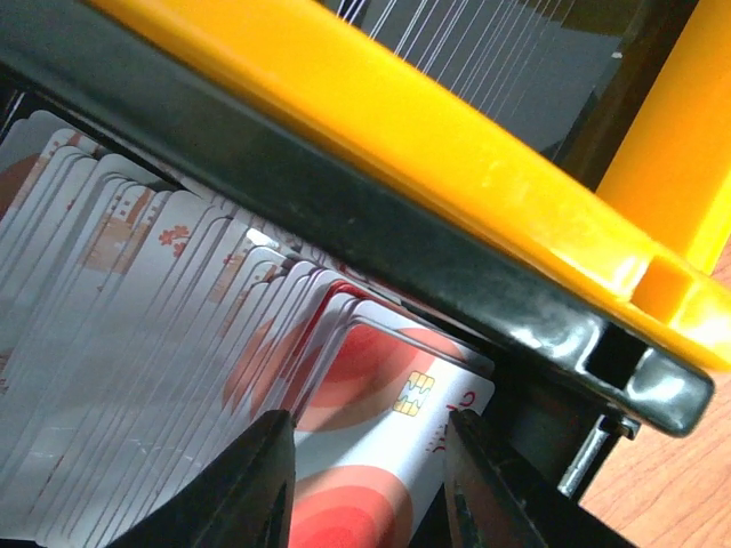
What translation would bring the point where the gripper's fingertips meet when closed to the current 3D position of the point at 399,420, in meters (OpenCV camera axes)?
(0.008, 0.001, 0.017)

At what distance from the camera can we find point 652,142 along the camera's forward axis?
119 millimetres

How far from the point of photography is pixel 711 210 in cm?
10.0

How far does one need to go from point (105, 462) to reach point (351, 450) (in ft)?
0.18

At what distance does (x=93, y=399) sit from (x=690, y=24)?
0.613ft

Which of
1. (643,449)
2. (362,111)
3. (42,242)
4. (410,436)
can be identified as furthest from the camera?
(643,449)

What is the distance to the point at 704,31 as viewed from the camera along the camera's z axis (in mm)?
124

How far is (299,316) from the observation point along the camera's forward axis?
0.342 feet

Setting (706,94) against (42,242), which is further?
(706,94)

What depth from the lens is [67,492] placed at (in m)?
0.10

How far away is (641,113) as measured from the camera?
12.6 centimetres

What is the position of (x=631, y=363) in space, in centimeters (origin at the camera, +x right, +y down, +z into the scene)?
(3.5, 1.1, 5.7)

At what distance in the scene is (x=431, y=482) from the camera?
0.387ft

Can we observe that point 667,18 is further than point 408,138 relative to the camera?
Yes

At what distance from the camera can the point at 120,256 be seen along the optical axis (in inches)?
3.73

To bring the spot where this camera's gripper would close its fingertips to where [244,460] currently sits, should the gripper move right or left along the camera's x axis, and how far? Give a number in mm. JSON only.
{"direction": "left", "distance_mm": 20}

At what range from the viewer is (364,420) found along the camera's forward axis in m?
0.11

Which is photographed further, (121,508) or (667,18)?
(667,18)

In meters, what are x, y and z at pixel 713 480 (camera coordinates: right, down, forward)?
(0.130, 0.076, 0.164)

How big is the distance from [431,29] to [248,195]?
0.09 m

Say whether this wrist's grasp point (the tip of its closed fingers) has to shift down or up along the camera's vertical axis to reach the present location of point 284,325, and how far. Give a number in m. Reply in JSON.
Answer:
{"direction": "up", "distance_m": 0.023}

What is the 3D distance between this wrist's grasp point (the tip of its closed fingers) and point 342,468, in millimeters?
20

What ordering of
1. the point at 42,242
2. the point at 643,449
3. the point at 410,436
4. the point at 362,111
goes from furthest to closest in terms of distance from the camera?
the point at 643,449, the point at 410,436, the point at 42,242, the point at 362,111

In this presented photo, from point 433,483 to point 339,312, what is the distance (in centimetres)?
5.5

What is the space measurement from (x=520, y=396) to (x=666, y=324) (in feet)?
0.21

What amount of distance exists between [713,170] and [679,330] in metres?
0.07

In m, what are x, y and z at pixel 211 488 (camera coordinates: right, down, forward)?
(-0.021, 0.030, 0.062)
